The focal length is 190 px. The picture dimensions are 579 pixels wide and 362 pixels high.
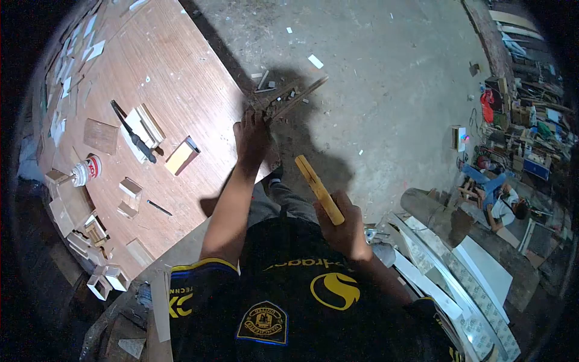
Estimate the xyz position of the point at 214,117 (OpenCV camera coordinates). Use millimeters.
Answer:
(-228, -188, 435)

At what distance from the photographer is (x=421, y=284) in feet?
5.00

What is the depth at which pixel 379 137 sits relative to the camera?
142.1 cm

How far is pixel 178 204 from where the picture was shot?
1.633 feet

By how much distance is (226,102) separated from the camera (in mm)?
427

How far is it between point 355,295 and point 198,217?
0.51 m

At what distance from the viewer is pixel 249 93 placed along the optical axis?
106.4 centimetres

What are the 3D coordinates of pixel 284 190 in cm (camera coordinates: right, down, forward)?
(-9.7, 2.0, 119.3)

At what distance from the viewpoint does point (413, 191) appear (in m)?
1.69

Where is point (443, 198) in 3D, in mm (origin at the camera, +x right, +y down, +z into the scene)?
(1913, 144, 1916)

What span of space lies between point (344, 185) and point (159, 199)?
129.9 centimetres

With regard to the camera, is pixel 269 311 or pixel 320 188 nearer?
pixel 269 311

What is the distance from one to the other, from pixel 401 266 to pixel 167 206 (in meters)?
2.21

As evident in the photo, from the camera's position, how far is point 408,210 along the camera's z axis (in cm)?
164.5

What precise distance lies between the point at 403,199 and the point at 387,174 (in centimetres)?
37.0

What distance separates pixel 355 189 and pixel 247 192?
4.203ft

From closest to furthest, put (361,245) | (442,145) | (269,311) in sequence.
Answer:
(269,311) < (361,245) < (442,145)

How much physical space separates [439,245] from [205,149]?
2457mm

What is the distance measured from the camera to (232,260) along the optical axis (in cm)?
31.7

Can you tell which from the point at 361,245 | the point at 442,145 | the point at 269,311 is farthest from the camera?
the point at 442,145

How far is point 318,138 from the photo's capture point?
1301 mm

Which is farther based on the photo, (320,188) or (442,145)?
(442,145)
